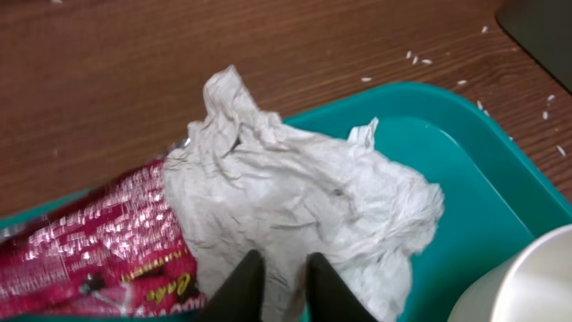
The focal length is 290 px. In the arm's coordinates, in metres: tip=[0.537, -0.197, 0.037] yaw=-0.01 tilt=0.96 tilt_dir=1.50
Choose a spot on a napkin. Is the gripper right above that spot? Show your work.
Napkin: at (296, 187)
Going straight down, the gripper lands at: (282, 267)
Error right in the image: about 0.005 m
Error up in the image: about 0.029 m
Image right, in the arm's axes = (cos(yaw), sin(yaw)) = (cos(-0.01), sin(-0.01)) = (1.000, -0.010)
Image up, in the arm's axes = (-sin(yaw), cos(yaw)) = (0.010, 1.000)
Move = error right * image right + error up * image up = 0.005 * (1.000, -0.010) + 0.029 * (0.010, 1.000) = (0.005, 0.029) m
Target = tip + move = (0.537, -0.197) + (0.005, 0.029) = (0.542, -0.168) m
Distance to move = sqrt(0.005^2 + 0.029^2) = 0.029 m
Lined up (within 0.02 m)? 0.029 >= 0.02, so no
